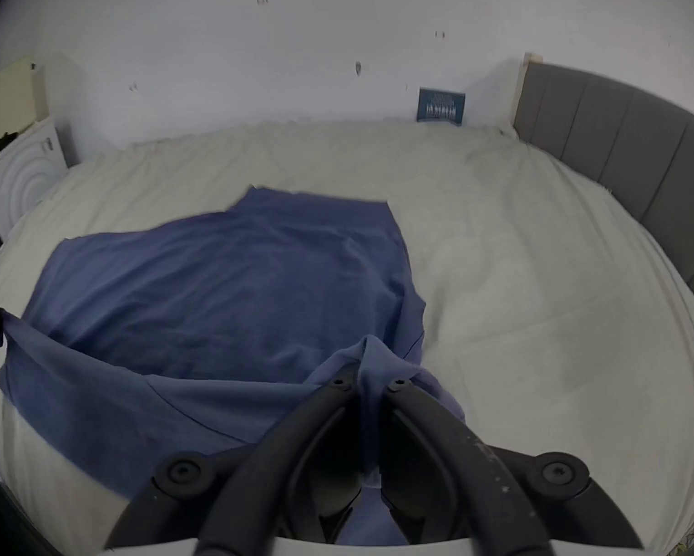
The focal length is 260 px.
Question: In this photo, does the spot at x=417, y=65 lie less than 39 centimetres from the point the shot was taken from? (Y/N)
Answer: N

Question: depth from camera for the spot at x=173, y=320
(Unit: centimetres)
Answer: 22.3 centimetres or so.

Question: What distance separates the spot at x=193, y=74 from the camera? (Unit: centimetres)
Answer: Close to 66.0 centimetres.

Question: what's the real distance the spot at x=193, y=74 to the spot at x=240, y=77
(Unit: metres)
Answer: The distance is about 0.210 metres.

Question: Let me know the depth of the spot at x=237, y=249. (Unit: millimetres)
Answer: Estimated at 280 millimetres.

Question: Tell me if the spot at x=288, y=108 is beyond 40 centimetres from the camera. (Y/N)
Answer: Y

